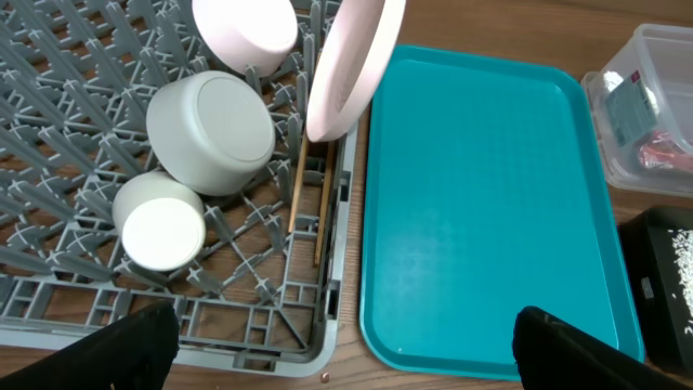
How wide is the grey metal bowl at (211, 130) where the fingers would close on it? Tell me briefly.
About 10.5 cm, judging by the image.

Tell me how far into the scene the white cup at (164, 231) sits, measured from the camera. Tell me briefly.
The camera is 25.7 cm from the white cup at (164, 231).

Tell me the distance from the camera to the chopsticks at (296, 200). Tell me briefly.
Maybe 37.7 cm.

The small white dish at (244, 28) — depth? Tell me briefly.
Approximately 35.3 cm.

